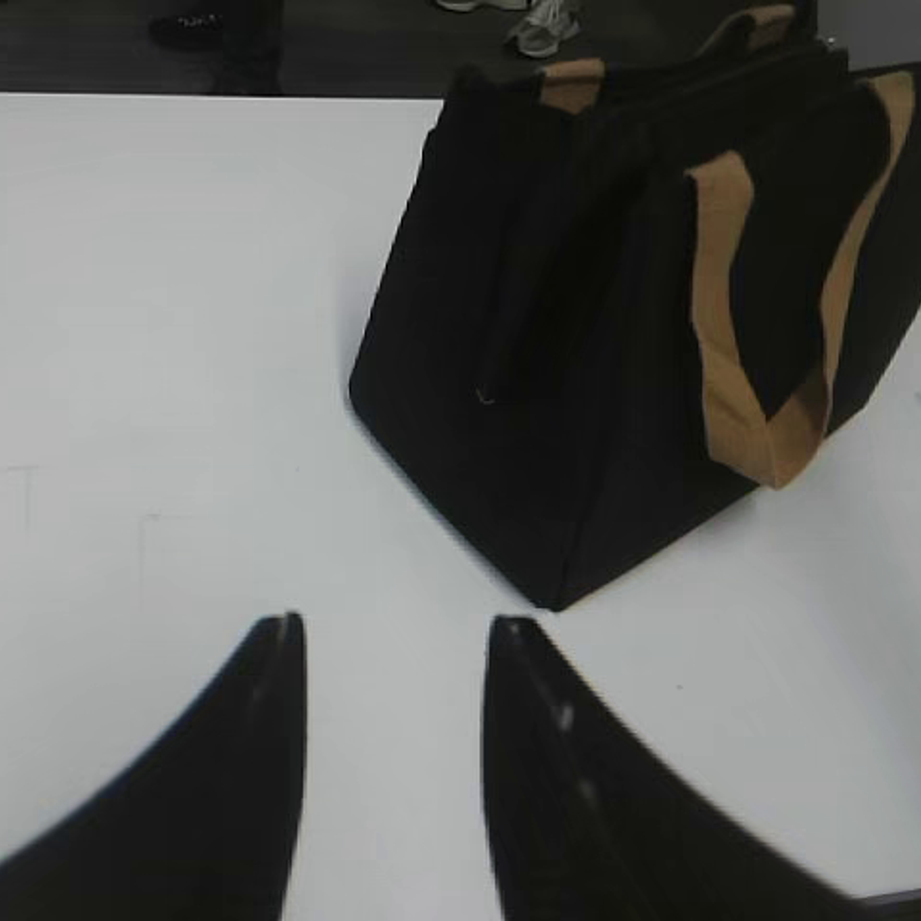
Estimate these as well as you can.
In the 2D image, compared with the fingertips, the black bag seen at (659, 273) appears higher.
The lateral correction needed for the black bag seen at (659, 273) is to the right.
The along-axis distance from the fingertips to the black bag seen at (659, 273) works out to 8.0 in.
